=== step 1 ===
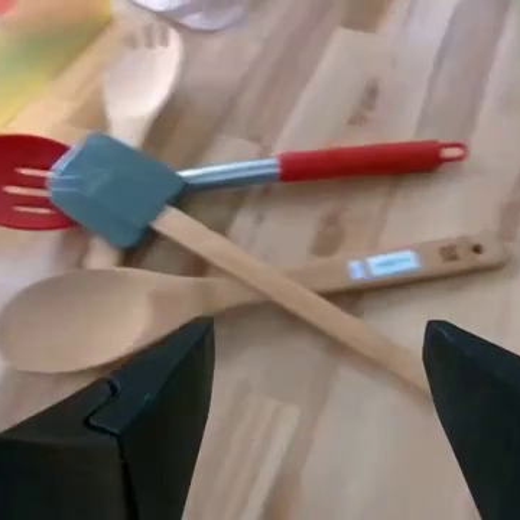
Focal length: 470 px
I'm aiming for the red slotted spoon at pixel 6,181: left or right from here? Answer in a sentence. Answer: It's left for the red slotted spoon at pixel 6,181.
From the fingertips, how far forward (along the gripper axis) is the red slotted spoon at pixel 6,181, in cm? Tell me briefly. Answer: Looks like 21.2 cm.
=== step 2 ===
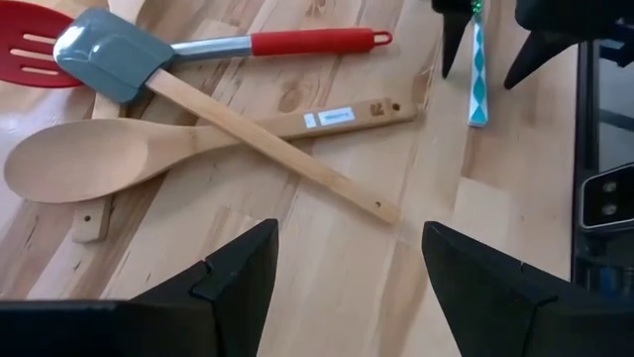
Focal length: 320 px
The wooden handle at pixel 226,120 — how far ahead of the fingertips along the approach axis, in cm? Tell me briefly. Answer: Estimated 14.7 cm.
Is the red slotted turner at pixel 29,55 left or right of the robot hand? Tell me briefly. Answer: Should be left.
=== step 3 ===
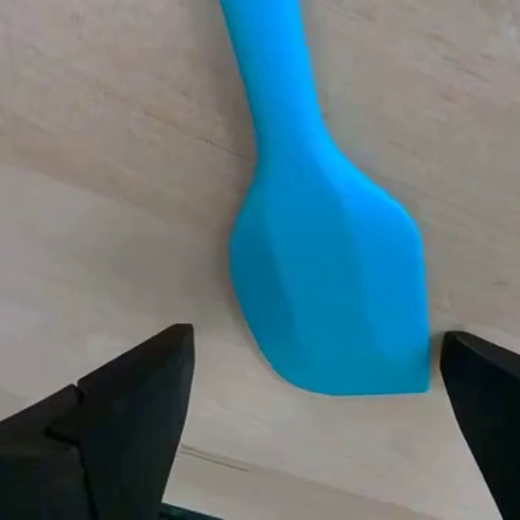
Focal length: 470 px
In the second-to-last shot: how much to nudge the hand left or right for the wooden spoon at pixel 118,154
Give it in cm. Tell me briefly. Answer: 15.5 cm to the left, more or less.
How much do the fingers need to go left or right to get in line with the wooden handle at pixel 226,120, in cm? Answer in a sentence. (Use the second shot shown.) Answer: It's 8.1 cm to the left.
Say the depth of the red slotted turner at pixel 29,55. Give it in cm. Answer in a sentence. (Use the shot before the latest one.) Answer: I'd estimate 25.2 cm.
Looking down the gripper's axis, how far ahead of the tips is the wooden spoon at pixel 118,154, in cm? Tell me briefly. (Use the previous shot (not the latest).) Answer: Around 12.4 cm forward.
